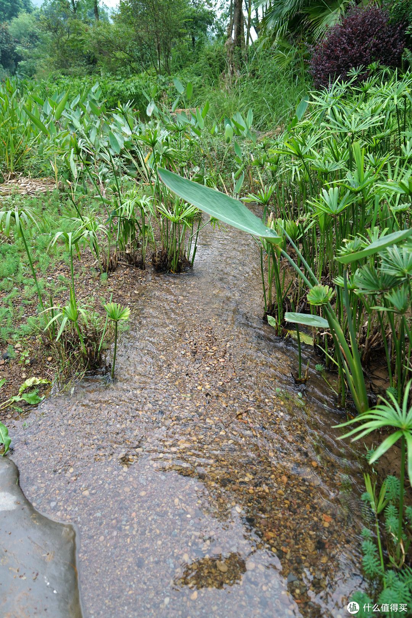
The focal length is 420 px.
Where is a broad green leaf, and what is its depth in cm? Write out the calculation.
Location: (217, 205)
Endpoints: (158, 171), (280, 240)
Size in pixels = sqrt((280 - 158)^2 + (240 - 171)^2) = 140 px
Actual size ≈ 42.8 cm
Distance from the camera = focal length * actual size / size in pixels = 420 * 42.8 / 140 = 128.4 cm
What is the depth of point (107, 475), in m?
1.72
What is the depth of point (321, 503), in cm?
159.0
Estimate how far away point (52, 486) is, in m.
1.69
